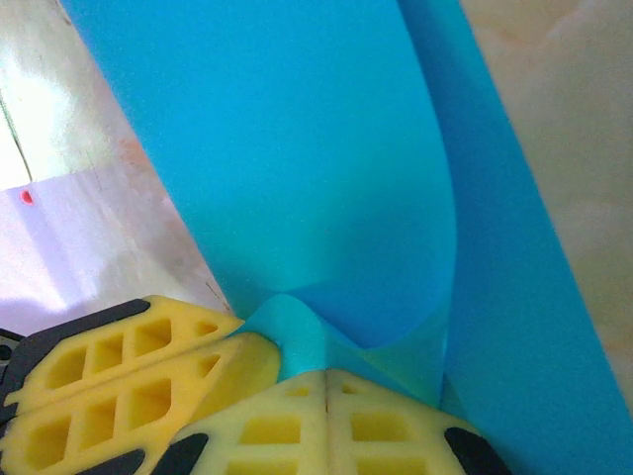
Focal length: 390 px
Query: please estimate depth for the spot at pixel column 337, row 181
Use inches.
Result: 2.6 inches
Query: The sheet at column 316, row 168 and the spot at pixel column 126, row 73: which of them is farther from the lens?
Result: the spot at pixel column 126, row 73
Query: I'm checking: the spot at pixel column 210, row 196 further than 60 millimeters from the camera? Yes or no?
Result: yes
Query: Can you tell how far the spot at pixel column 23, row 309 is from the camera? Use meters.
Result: 0.598 meters
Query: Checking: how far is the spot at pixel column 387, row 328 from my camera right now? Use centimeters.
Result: 7.2 centimeters
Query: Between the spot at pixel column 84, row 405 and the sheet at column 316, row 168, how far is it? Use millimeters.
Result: 78 millimeters
